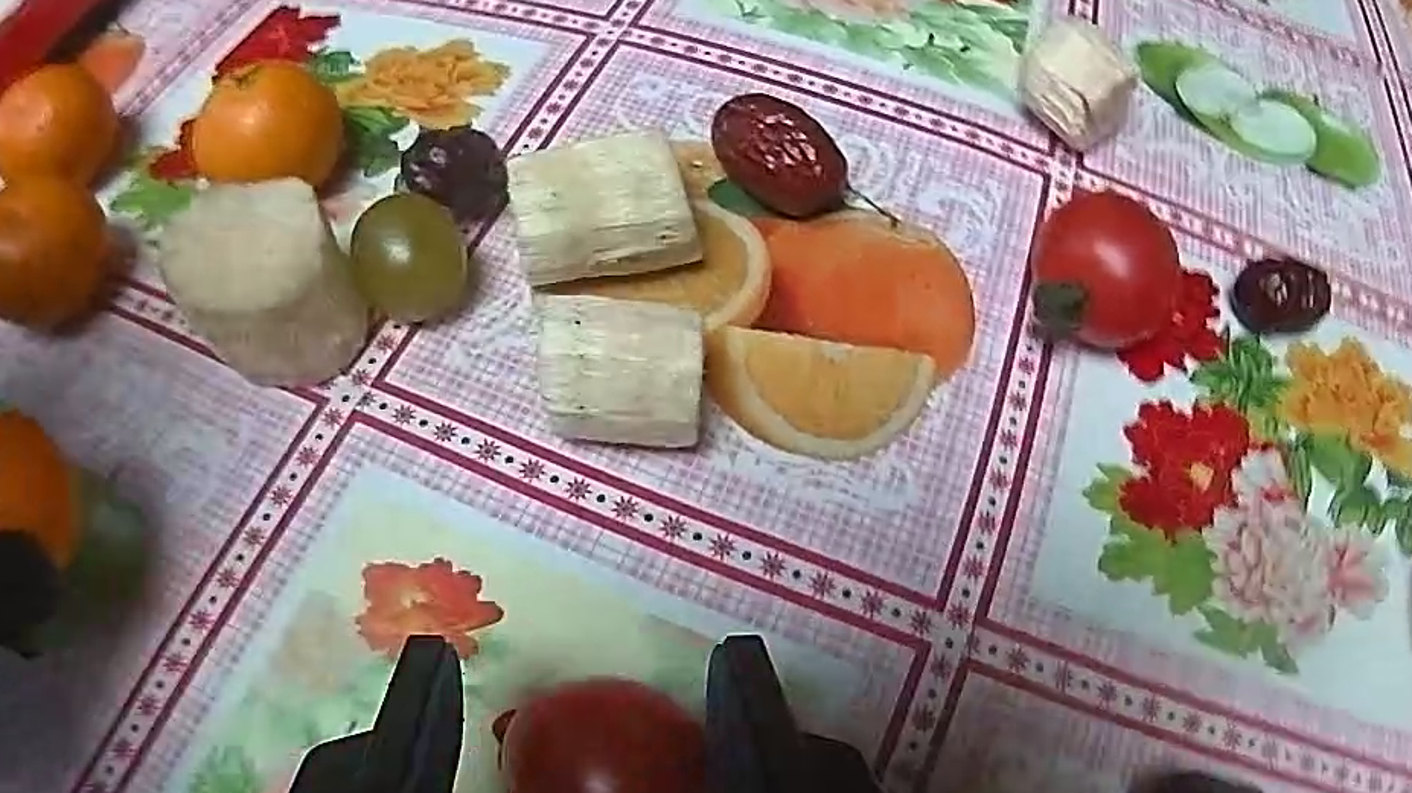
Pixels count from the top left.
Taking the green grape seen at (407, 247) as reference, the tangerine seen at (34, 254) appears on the left side in the photo.
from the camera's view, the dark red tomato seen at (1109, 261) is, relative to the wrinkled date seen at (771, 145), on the right.
